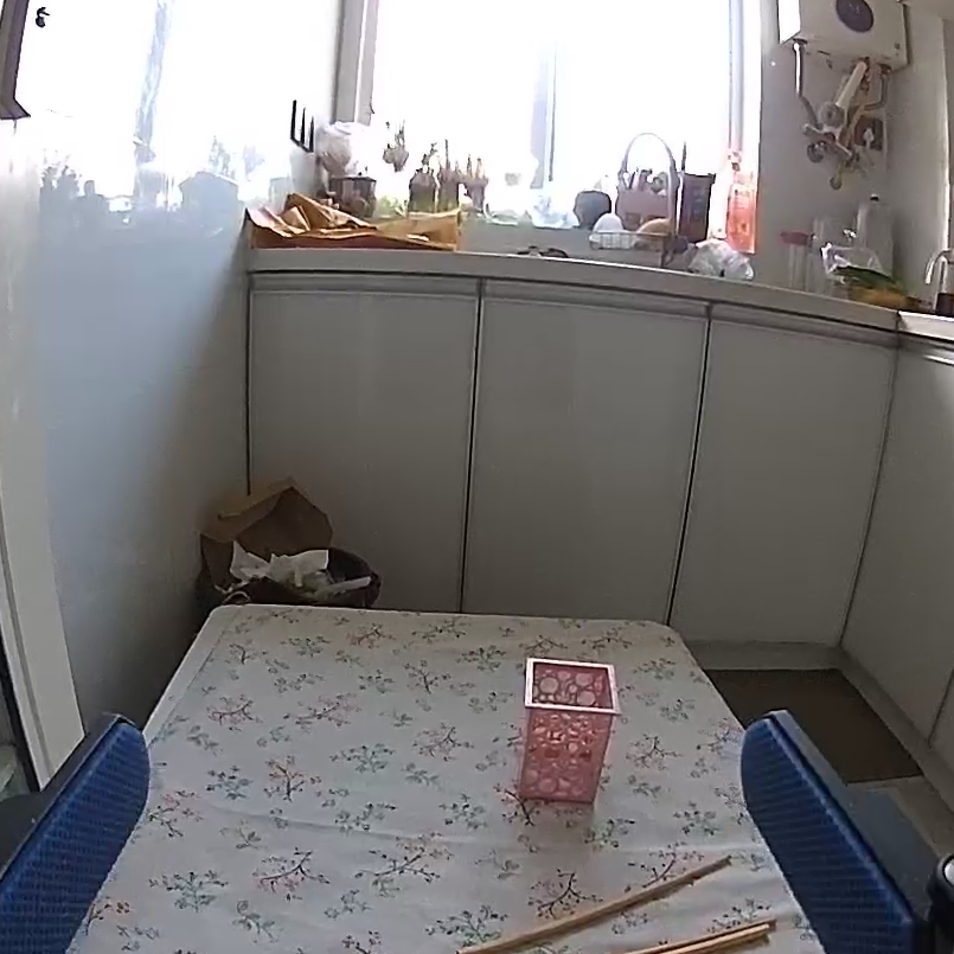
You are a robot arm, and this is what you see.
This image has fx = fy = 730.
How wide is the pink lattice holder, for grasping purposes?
2.8 inches

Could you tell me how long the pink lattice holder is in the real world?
4.9 inches

